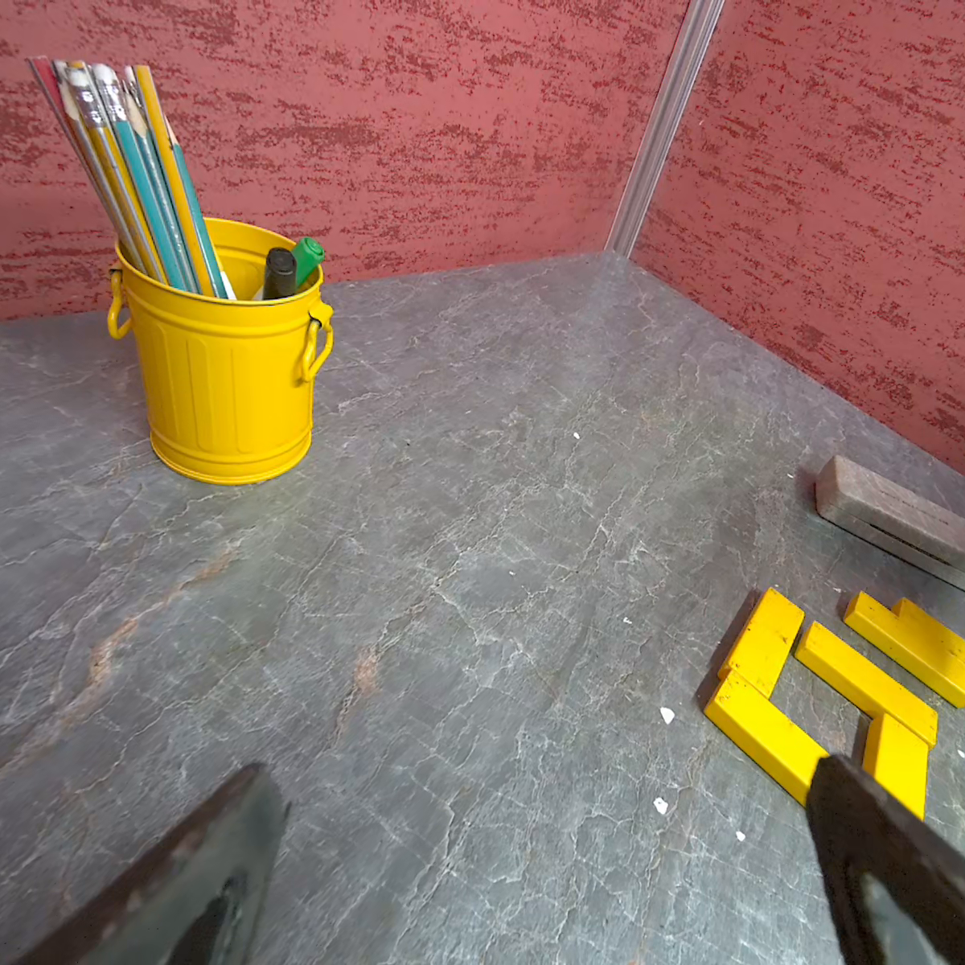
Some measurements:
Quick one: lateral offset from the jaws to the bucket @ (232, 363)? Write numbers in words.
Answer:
One hundred sixty-five millimetres to the left
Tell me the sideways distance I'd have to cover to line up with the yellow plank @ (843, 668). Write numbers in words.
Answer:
Two hundred two millimetres to the right
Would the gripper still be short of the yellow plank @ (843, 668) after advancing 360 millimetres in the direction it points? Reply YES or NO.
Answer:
NO
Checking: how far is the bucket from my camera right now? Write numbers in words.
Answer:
Two hundred eighty-four millimetres
